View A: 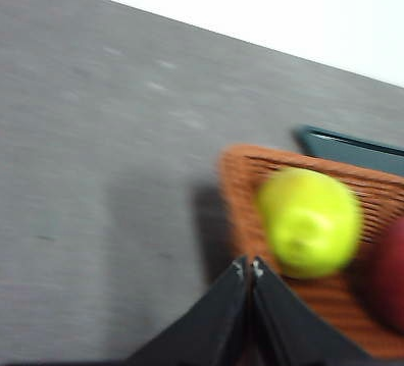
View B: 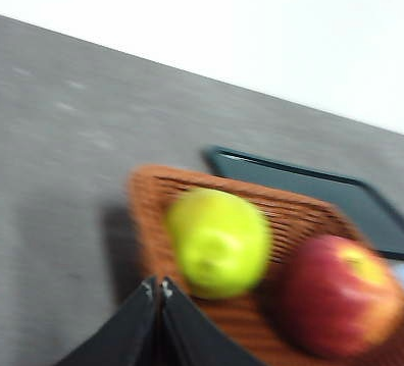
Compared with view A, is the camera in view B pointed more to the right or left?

right

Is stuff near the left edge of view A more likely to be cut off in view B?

yes

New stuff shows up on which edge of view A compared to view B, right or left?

left

